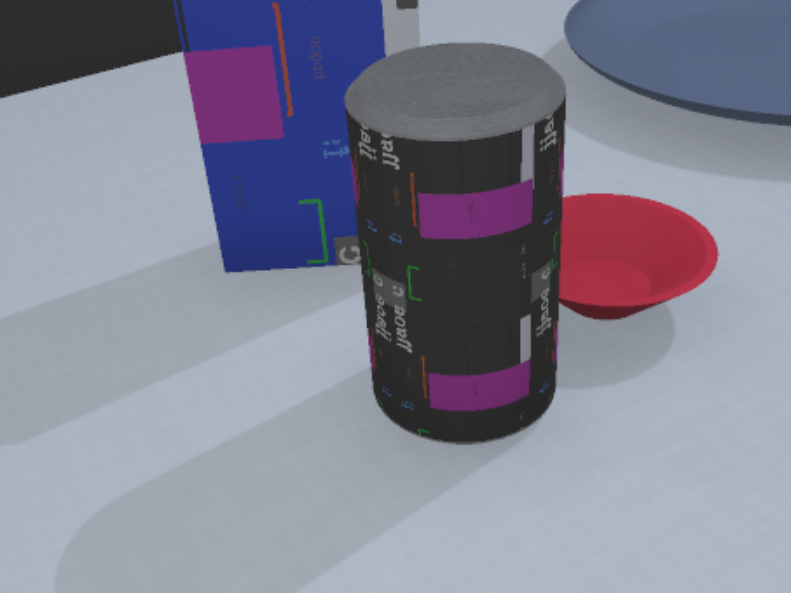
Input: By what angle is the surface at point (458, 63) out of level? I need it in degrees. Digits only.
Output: 0
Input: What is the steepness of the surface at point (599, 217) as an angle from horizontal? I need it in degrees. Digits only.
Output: 45
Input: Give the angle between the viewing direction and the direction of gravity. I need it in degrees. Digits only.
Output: 55
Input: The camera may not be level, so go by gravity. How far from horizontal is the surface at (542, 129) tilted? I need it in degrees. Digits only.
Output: 90
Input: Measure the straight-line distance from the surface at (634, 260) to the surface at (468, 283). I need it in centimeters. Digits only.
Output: 14
